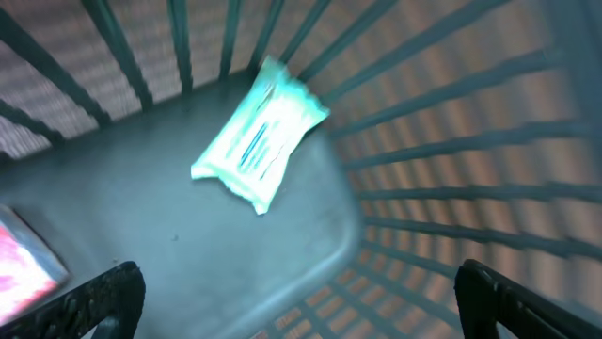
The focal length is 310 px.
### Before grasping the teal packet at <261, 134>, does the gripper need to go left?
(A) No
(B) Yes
B

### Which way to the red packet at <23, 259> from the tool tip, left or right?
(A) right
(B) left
B

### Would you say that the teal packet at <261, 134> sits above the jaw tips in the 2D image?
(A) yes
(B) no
A

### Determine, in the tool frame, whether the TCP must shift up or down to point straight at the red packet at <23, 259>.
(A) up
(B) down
B

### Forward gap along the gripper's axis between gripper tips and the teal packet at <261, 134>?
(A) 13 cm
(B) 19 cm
B

